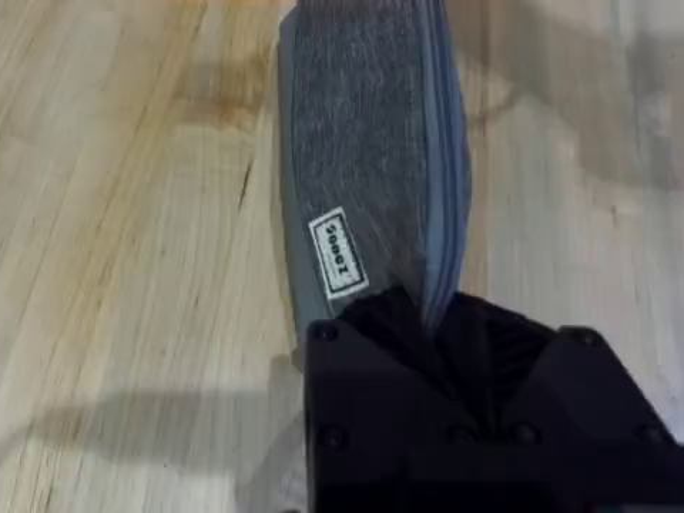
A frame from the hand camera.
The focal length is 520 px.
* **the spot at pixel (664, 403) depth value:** 11 in.
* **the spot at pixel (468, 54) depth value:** 13 in.
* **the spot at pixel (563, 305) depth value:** 11 in.
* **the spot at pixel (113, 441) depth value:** 9 in.
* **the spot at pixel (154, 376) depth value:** 9 in.
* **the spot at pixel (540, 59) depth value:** 14 in.
